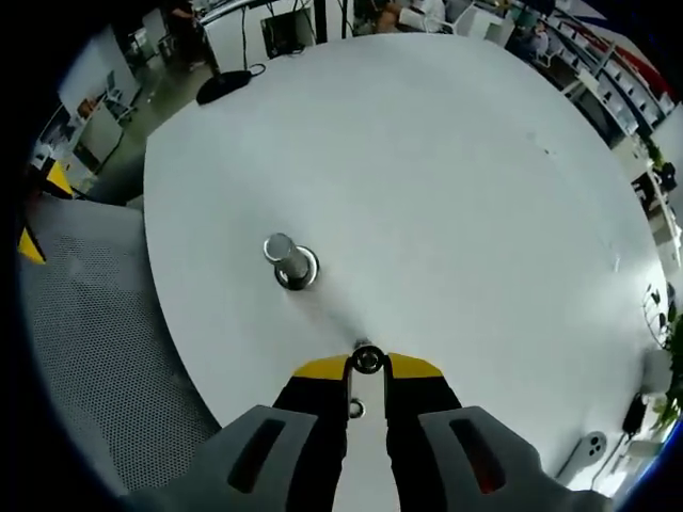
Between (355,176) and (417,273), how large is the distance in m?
0.114

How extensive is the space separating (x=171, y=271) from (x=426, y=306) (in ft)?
0.871

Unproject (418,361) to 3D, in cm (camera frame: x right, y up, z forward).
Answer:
(2.8, -4.8, 9.3)

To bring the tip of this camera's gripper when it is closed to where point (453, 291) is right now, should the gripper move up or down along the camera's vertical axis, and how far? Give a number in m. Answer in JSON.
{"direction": "up", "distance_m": 0.024}

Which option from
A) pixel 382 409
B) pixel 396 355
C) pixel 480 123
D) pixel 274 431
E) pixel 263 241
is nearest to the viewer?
pixel 274 431

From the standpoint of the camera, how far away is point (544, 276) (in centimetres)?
19.6

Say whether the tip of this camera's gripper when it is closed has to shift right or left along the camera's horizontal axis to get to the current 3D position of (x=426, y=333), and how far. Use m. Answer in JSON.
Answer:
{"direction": "right", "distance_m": 0.047}

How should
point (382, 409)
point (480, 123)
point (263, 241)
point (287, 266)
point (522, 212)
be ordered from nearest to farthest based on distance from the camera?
point (287, 266)
point (382, 409)
point (263, 241)
point (522, 212)
point (480, 123)

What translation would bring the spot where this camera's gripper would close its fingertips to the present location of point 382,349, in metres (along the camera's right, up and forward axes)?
(0.009, -0.021, 0.047)

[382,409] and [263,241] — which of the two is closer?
[382,409]

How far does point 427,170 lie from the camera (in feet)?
0.740

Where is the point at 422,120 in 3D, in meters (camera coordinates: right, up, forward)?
(0.085, 0.182, 0.251)

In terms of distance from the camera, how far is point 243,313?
0.178m

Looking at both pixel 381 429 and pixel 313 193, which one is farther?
pixel 313 193

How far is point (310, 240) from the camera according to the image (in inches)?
7.81

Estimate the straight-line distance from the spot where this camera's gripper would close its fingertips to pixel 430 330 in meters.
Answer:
0.073

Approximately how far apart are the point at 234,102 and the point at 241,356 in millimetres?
368

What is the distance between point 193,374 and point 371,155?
0.299 meters

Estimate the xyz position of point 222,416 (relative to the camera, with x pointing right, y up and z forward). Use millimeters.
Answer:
(-131, -154, 148)

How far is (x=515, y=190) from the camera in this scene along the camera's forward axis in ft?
0.744

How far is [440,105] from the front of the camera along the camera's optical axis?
0.873 ft

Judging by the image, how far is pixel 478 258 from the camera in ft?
0.653

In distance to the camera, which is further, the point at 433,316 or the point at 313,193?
the point at 313,193

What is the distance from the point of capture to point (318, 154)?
227 mm

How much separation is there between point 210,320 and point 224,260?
0.060 meters

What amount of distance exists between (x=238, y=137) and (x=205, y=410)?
32.5 cm

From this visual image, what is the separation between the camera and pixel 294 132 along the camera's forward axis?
0.237 metres
